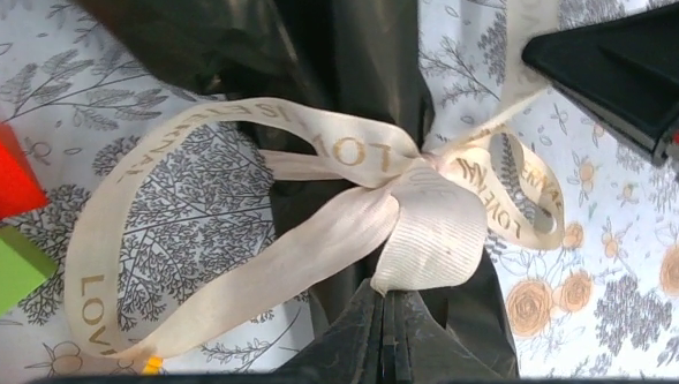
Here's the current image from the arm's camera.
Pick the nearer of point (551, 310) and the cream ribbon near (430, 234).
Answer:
The cream ribbon near (430, 234).
